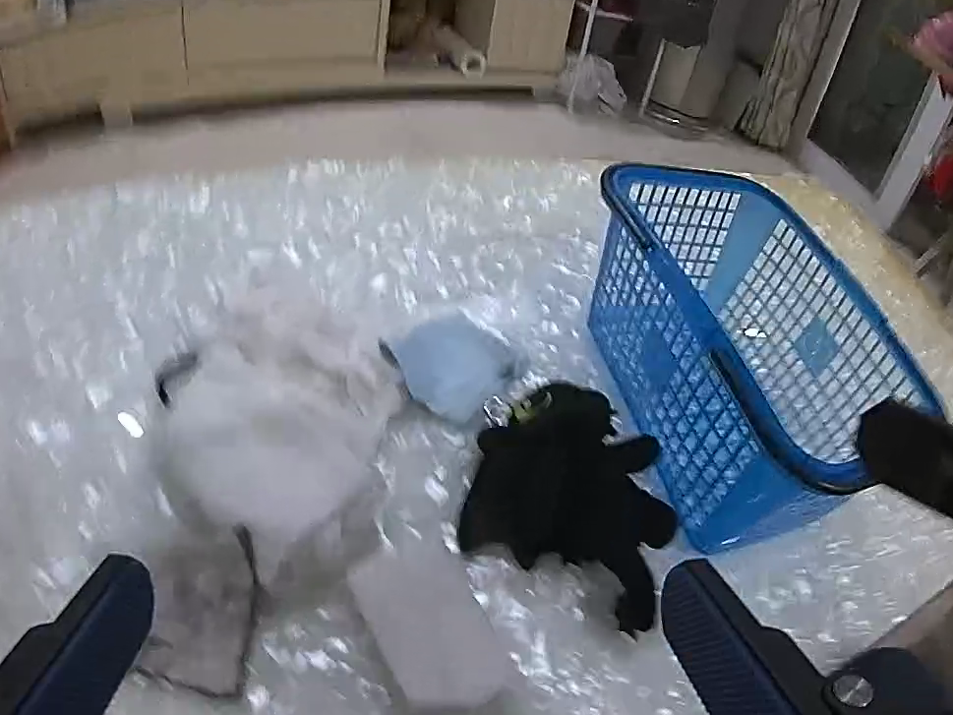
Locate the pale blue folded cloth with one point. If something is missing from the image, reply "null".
(458,369)

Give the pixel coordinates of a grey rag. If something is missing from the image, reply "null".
(203,634)

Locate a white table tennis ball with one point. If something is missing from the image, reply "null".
null

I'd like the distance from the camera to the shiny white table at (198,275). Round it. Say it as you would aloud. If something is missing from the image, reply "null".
forty-seven centimetres

